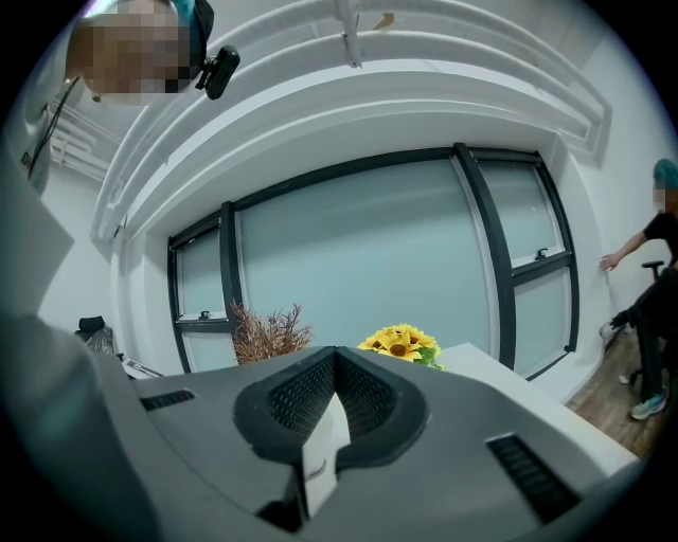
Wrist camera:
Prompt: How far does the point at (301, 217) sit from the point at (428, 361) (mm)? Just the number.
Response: 959

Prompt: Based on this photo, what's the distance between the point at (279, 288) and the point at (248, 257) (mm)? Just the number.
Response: 331

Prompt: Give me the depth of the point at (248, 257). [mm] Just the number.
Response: 1027

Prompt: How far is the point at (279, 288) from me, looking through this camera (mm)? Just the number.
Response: 965

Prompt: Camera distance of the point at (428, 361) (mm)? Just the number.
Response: 268

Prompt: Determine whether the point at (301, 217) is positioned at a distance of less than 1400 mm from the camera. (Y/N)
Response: Y

